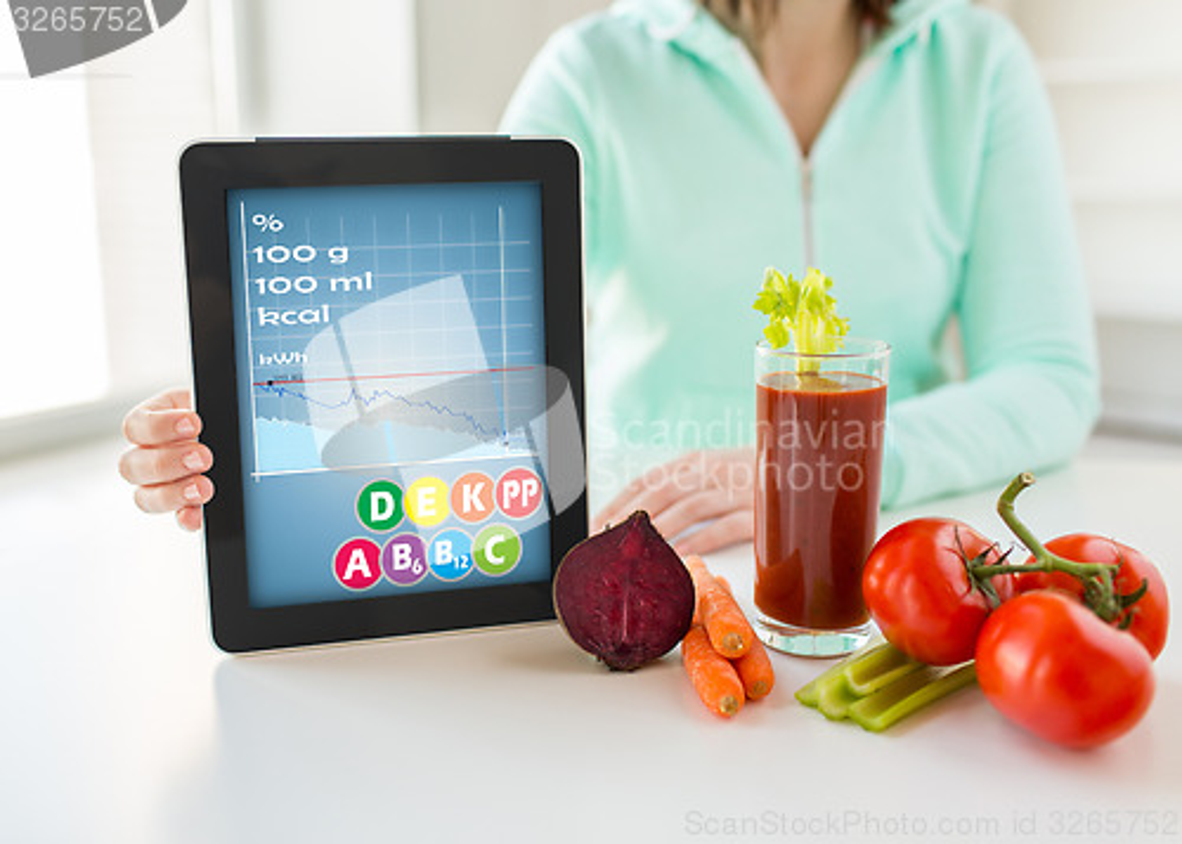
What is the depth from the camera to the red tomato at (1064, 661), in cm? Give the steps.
Opposite edges: (986, 621), (1144, 717)
Physical span across the line of sight ≈ 10.6 cm
Span in pixels = √((1144 - 986)² + (717 - 621)²) = 185 px
Focal length ≈ 1130 px
Distance = focal length · physical span / span in pixels = 1130 · 10.6 / 185 = 64.7 cm
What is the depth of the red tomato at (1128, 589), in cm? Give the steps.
Opposite edges: (1017, 578), (1162, 651)
Physical span across the line of sight ≈ 10.6 cm
Span in pixels = √((1162 - 1017)² + (651 - 578)²) = 162 px
Distance = focal length · physical span / span in pixels = 1130 · 10.6 / 162 = 73.9 cm
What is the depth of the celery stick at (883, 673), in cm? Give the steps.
Opposite edges: (849, 691), (912, 658)
Physical span across the line of sight ≈ 4.8 cm
Span in pixels = √((912 - 849)² + (691 - 658)²) = 71 px
Distance = focal length · physical span / span in pixels = 1130 · 4.8 / 71 = 76.4 cm
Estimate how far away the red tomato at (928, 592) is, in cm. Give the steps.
Opposite edges: (972, 527), (897, 650)
Physical span across the line of sight ≈ 9.3 cm
Span in pixels = √((972 - 897)² + (650 - 527)²) = 144 px
Distance = focal length · physical span / span in pixels = 1130 · 9.3 / 144 = 73.0 cm
